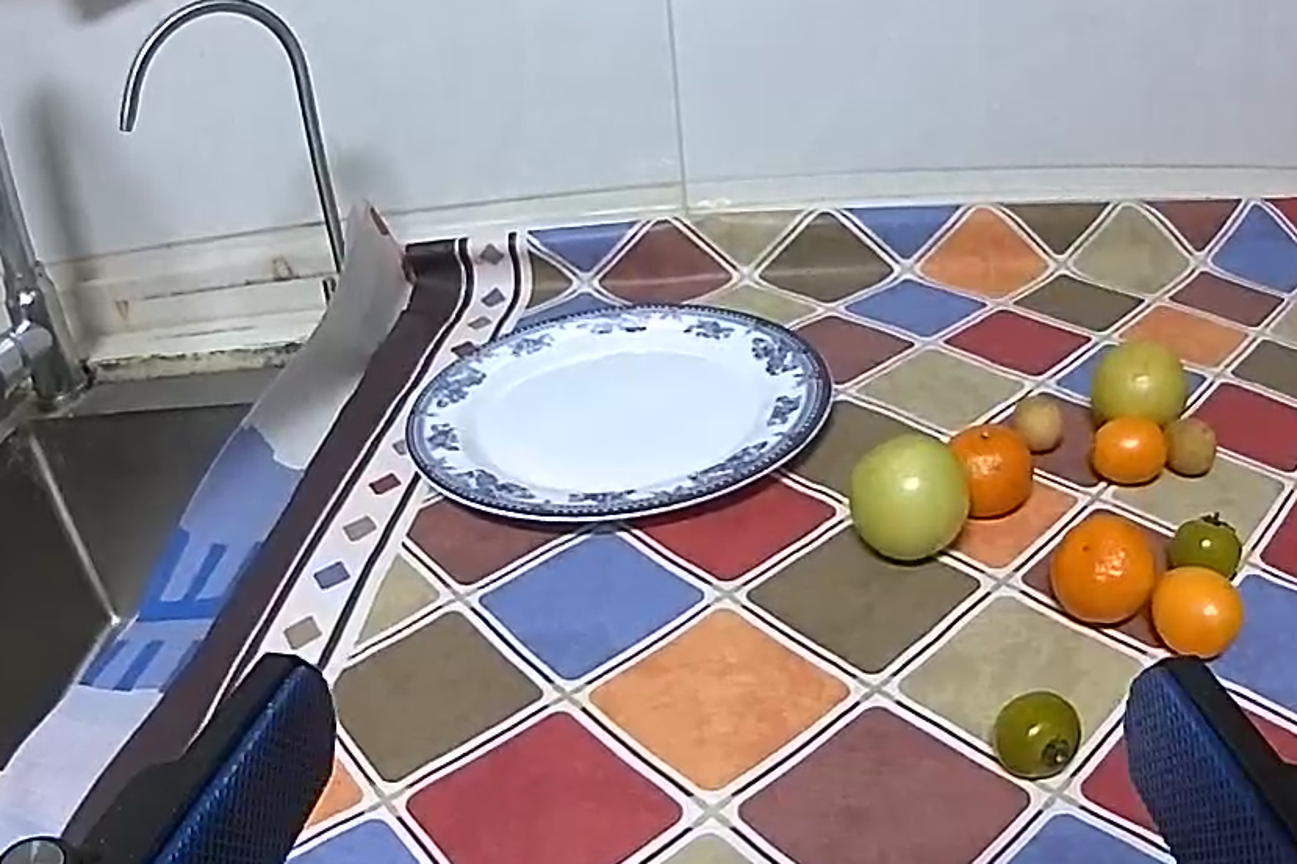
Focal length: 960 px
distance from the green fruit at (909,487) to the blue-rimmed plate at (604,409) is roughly 7.8 in
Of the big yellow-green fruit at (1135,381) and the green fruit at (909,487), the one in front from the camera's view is the green fruit.
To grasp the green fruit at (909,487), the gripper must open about 1.9 in.
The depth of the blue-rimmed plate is 20.0 in.
